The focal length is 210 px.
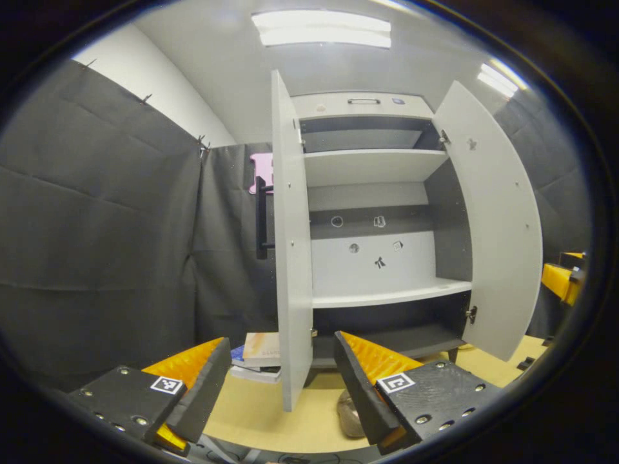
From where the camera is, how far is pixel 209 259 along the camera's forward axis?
40.60 inches

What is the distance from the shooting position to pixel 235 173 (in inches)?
48.26

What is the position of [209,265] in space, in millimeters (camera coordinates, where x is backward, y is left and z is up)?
(-1020, 541, -213)

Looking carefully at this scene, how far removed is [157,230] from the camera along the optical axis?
81.3 cm

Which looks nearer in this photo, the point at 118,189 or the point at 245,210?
the point at 118,189

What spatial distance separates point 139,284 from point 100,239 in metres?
0.297

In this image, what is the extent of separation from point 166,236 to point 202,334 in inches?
25.73

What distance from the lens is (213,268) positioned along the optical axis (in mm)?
1019

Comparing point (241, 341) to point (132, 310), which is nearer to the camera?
point (132, 310)

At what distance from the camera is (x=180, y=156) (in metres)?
1.023

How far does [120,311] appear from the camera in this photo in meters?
0.518

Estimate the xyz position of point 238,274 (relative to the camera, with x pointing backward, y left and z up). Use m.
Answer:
(-1.031, 0.376, -0.262)

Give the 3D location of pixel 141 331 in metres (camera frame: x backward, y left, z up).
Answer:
(-0.585, 0.724, -0.516)

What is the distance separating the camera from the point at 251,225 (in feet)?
3.700

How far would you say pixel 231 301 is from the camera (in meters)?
0.982

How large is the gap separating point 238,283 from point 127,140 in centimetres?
106.9

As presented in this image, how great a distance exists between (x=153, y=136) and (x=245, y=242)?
36.09 inches

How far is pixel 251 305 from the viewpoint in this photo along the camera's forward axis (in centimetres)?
99.2

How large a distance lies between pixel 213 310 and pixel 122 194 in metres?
0.829

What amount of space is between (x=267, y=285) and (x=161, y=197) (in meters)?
0.787

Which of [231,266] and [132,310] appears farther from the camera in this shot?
[231,266]
